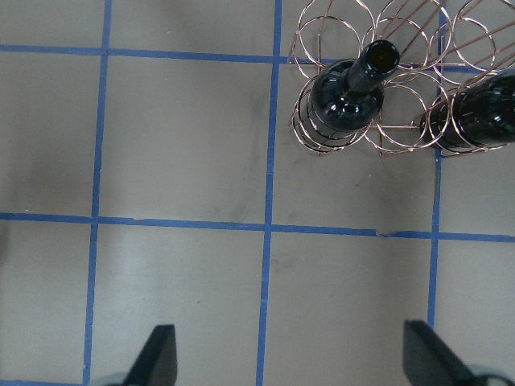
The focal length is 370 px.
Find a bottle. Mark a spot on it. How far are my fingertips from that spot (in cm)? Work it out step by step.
Where the fingertips would meet: at (287, 330), depth ~ 16.0 cm
Bottle: at (344, 100), depth ~ 35.0 cm
Ahead = object depth - fingertip depth = 35.0 - 16.0 = 19.0 cm
Right of the fingertips ~ 6.6 cm
Down from the fingertips ~ -14.4 cm
Distance = sqrt(ahead**2 + right**2 + down**2) = sqrt(19.0**2 + 6.6**2 + (-14.4)**2) = 24.7 cm
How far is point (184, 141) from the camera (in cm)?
52.3
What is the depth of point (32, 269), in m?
0.522
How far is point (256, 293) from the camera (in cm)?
52.4
